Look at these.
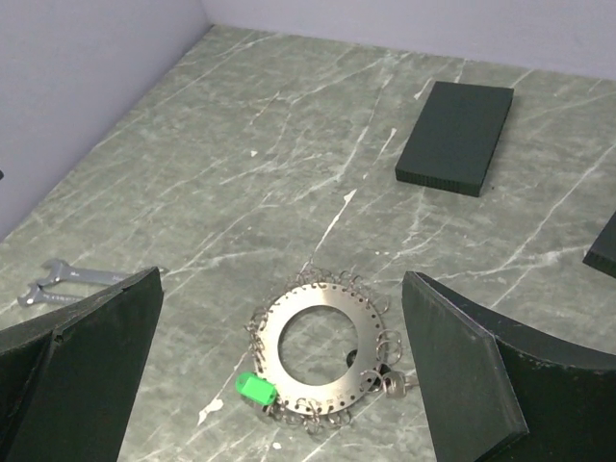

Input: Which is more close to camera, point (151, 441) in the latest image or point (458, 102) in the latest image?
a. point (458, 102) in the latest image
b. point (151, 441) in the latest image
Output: b. point (151, 441) in the latest image
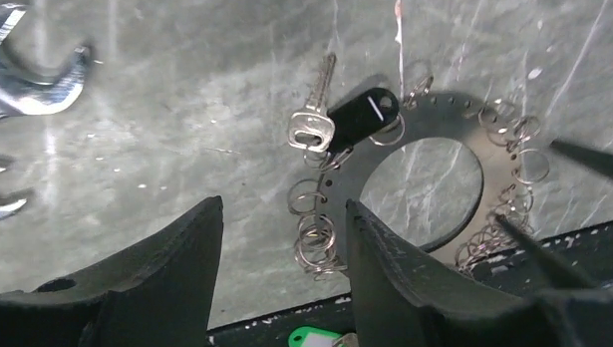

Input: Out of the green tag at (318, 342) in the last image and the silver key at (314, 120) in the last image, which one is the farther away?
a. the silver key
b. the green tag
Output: b. the green tag
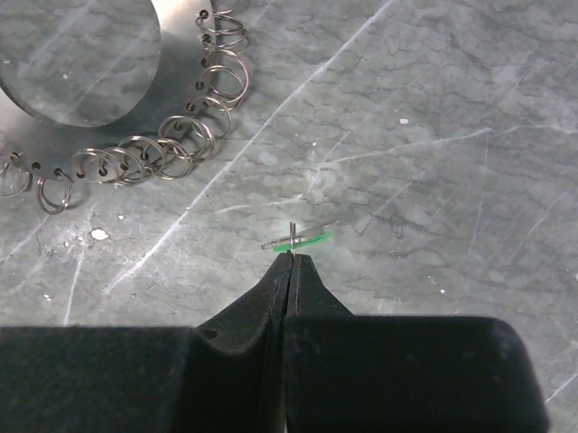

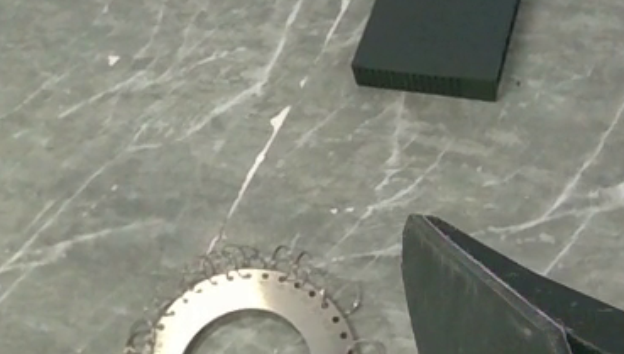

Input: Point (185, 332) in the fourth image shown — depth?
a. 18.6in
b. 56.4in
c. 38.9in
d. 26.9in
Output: a. 18.6in
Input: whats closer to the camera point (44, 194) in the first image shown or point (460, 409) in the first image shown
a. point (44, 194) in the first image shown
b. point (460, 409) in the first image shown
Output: b. point (460, 409) in the first image shown
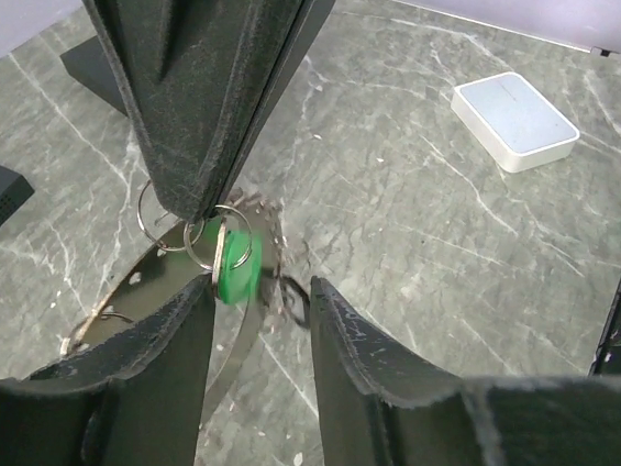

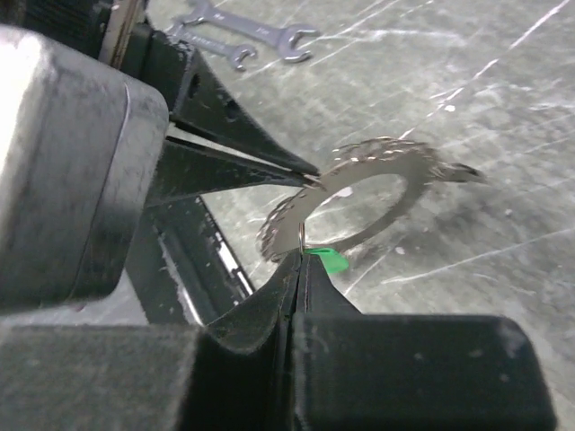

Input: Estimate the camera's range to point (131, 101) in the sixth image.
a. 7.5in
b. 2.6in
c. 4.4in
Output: b. 2.6in
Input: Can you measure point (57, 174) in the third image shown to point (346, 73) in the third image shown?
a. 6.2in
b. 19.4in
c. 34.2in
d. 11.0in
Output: a. 6.2in
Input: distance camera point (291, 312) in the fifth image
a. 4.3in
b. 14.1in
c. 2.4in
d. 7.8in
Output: b. 14.1in
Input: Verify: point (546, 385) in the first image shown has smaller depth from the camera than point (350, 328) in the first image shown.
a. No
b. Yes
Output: b. Yes
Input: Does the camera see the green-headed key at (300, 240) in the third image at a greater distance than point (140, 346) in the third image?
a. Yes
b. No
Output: a. Yes
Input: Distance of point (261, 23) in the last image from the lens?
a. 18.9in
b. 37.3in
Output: a. 18.9in
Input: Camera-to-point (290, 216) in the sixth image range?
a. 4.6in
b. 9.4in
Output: b. 9.4in
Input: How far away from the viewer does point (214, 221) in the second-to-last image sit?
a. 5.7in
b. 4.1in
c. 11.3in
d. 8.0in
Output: a. 5.7in
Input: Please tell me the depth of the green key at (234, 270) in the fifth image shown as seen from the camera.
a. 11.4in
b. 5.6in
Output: b. 5.6in
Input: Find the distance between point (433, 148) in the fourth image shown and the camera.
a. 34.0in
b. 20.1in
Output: b. 20.1in
